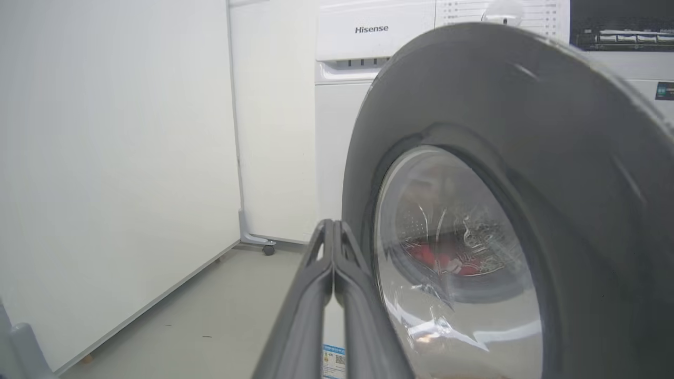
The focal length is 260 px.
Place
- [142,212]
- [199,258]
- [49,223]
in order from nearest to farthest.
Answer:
[49,223], [142,212], [199,258]

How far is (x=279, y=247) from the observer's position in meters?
1.224

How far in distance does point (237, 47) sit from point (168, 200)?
0.653 meters

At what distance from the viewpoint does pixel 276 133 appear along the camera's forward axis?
1.064 metres

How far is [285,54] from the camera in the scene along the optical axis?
97.5 centimetres

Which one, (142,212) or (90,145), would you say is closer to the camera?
(90,145)

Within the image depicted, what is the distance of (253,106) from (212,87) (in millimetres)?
163

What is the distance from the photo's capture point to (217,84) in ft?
3.284

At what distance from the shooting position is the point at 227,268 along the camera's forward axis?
43.29 inches

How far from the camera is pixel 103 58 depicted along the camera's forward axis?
635 millimetres

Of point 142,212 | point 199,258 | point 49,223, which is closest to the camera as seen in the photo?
point 49,223

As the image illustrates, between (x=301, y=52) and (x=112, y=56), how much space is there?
1.877 feet

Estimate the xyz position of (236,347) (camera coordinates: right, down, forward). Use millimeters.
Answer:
(-277, 448, 703)

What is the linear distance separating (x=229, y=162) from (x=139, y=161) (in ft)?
1.248

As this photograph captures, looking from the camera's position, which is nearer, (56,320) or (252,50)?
(56,320)

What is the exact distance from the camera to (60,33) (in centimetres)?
54.1

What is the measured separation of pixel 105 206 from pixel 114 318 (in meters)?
0.327

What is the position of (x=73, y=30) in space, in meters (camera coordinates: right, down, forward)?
(-0.620, -0.365, 0.565)

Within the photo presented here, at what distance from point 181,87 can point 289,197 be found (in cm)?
56.5

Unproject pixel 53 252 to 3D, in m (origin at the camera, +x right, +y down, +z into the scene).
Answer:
(-0.662, 0.158, 0.569)

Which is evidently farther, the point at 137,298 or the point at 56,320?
the point at 137,298

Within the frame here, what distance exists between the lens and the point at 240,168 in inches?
45.70

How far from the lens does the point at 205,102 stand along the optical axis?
3.136ft
